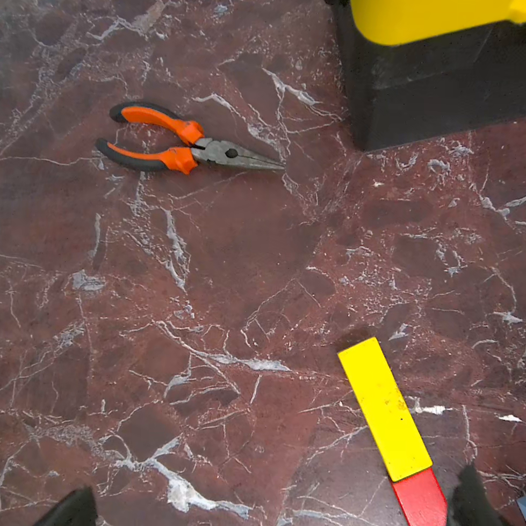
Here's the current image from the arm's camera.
Input: What does the yellow bar at (393, 426) measure across?
Output: 2.9 centimeters
